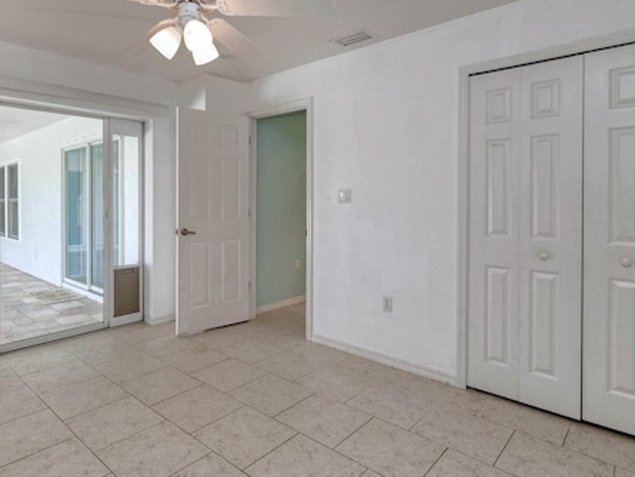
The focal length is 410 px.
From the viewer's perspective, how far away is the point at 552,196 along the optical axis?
2656 millimetres

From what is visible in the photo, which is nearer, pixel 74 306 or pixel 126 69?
pixel 126 69

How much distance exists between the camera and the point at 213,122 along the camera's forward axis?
397 cm

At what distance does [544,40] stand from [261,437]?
111 inches

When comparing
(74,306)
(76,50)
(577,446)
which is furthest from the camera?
(74,306)

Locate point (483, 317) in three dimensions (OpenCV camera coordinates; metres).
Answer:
(1.09, 0.53, 2.90)

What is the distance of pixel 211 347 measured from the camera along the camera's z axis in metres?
3.55

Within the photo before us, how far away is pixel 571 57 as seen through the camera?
2584 mm

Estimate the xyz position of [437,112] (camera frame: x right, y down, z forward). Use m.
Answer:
(0.82, -0.89, 3.05)

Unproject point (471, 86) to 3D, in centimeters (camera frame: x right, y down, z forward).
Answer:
(101, -101, 291)

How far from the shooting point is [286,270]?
5.10 meters

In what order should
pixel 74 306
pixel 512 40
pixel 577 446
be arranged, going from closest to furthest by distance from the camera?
pixel 577 446 < pixel 512 40 < pixel 74 306

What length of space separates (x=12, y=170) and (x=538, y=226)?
264 inches

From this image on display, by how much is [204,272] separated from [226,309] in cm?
47

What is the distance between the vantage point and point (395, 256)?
10.8 ft

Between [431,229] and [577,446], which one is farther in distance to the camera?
[431,229]

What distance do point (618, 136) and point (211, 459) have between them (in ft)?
8.97

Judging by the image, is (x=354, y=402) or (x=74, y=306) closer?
(x=354, y=402)

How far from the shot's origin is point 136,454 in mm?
1974

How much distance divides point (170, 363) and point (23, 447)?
1.25 m

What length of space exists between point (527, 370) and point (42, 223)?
18.9 feet

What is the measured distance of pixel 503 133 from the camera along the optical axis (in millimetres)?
2811

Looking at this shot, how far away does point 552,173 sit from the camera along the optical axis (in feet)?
8.69
